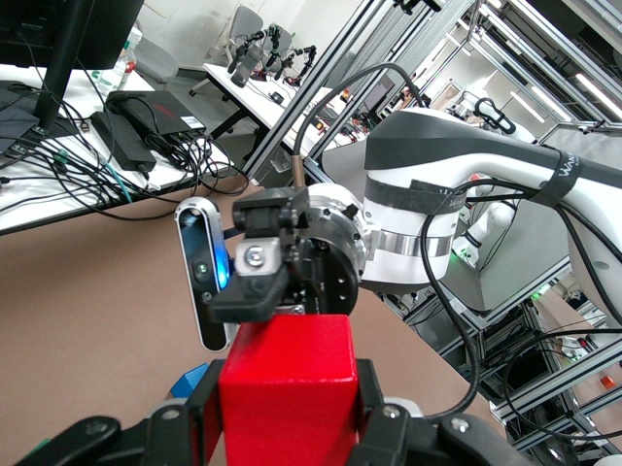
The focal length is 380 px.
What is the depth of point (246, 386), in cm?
12.4
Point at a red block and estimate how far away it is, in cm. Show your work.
Position in the image: (288, 383)
Edges: (220, 390), (357, 390)
Apparent size = 357 − 220 = 137 px
True size ≈ 4.6 cm
Distance = focal length × true size ÷ apparent size = 380 × 4.6 ÷ 137 = 12.8 cm
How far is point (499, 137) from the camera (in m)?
0.35
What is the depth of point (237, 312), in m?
0.13
